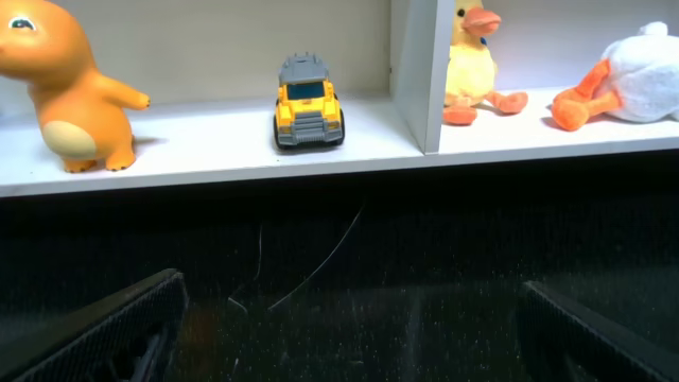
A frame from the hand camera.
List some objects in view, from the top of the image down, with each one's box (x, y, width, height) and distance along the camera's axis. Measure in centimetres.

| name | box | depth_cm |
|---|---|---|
| orange dinosaur toy | [0, 0, 150, 173] | 28.4 |
| yellow plush duck | [442, 0, 85, 125] | 33.6 |
| white plush toy | [552, 22, 127, 109] | 29.5 |
| yellow toy truck | [274, 54, 71, 96] | 30.3 |

